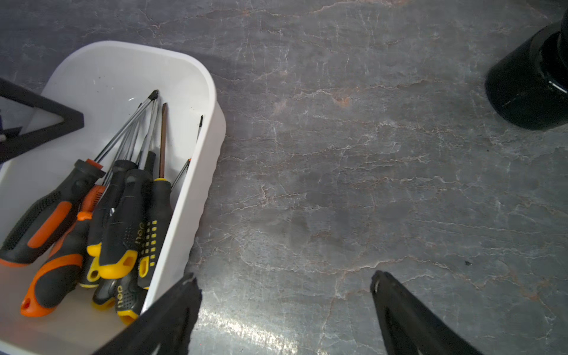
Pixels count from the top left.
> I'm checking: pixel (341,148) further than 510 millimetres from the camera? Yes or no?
No.
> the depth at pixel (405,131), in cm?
22.9 centimetres.
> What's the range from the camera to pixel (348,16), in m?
0.266 metres.
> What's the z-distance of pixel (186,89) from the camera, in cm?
21.4 centimetres.
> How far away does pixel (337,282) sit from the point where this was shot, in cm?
19.8 centimetres.
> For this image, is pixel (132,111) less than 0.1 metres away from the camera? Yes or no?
No.
